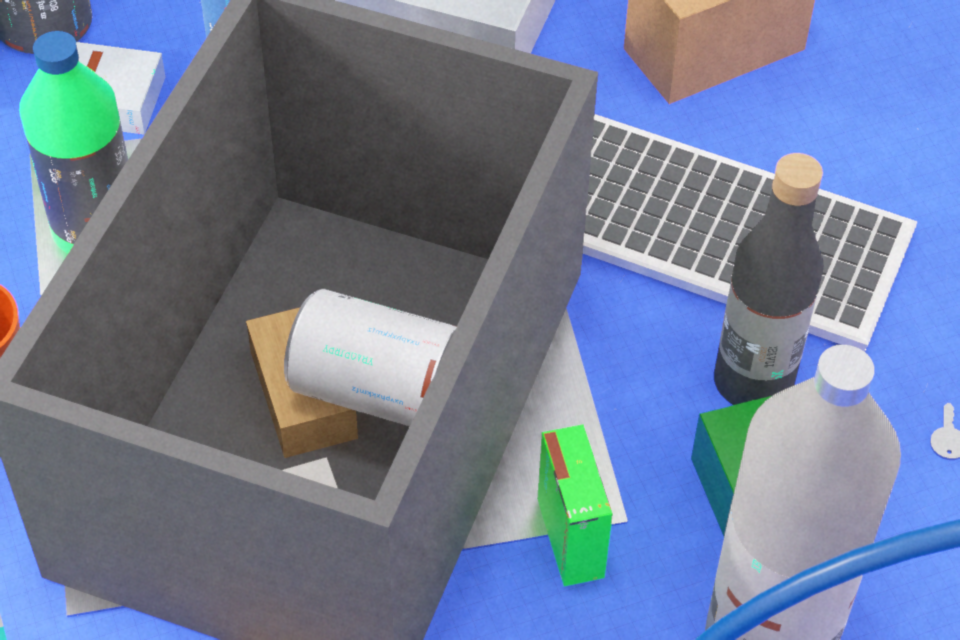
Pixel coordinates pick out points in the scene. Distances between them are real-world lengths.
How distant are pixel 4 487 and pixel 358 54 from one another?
0.393 meters

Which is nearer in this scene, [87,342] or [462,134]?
[87,342]

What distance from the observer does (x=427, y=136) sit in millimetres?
1393

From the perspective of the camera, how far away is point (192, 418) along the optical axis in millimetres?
1388

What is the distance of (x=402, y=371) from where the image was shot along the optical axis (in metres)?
1.284

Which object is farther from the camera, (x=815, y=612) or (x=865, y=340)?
(x=865, y=340)

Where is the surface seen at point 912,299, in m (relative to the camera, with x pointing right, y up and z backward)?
(0.329, 0.016, -1.469)

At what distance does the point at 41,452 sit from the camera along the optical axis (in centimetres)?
116.6

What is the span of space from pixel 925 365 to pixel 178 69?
653mm

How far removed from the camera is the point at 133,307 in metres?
1.292

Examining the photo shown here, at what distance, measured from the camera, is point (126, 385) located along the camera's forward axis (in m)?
1.321

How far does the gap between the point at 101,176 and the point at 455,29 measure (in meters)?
0.326

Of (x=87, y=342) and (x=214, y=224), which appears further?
(x=214, y=224)

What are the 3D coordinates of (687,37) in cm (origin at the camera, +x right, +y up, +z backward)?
(16.5, 22.4, -153.2)

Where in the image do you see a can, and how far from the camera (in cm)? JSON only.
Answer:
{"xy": [363, 355], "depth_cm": 129.0}

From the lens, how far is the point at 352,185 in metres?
1.469

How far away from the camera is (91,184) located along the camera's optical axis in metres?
1.414

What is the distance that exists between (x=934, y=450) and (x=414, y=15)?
1.779 feet
